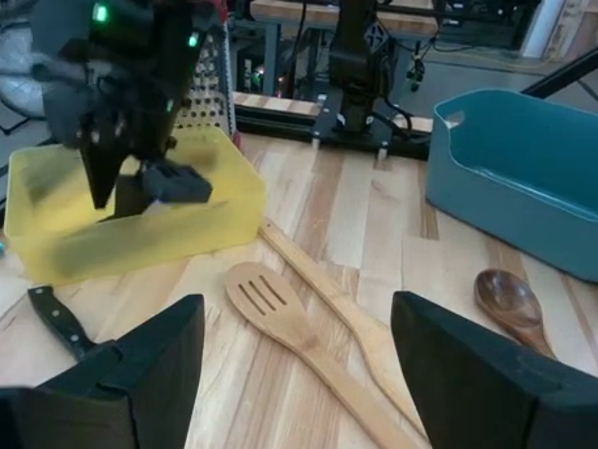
Q: Seen from the camera, in which direction would pushing the pale wooden spatula near column 261, row 293 sideways never bring it nearer to the black-handled knife near column 58, row 316: right or left?
A: right
Q: Is the right half of the image free of the dark wooden spoon near column 505, row 299?
A: no
Q: If someone said the dark wooden spoon near column 505, row 299 is to the right of the pale wooden spatula near column 261, row 293 in this photo, would they be right?
A: yes
